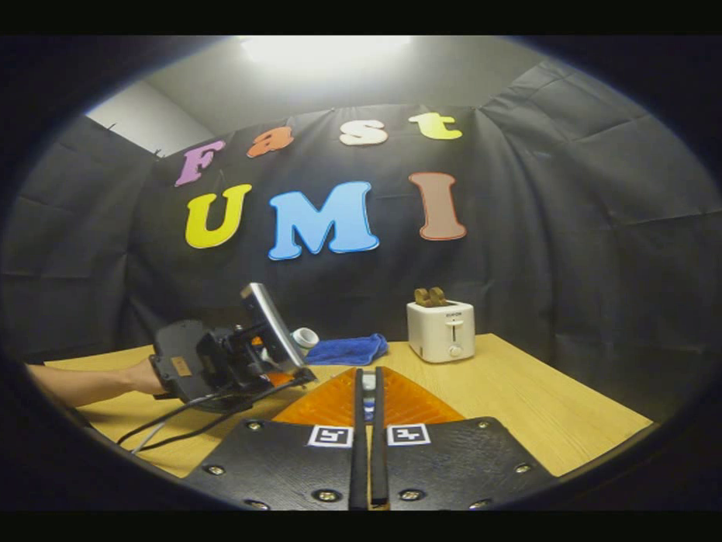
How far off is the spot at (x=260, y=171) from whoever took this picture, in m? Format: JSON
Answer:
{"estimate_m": 0.775}
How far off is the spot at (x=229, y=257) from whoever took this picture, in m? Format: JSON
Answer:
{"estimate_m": 0.755}
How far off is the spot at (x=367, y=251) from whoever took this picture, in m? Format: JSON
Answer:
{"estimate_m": 0.727}
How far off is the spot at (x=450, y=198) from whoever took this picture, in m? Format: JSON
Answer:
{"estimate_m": 0.716}
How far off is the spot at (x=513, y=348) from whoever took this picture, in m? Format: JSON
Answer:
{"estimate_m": 0.500}
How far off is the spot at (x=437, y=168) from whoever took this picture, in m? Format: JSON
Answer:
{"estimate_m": 0.725}
